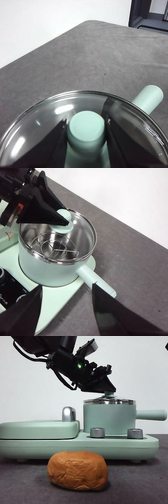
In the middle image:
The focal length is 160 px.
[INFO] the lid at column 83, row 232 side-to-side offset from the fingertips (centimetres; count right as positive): 3.6
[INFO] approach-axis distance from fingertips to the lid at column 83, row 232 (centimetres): 23.0
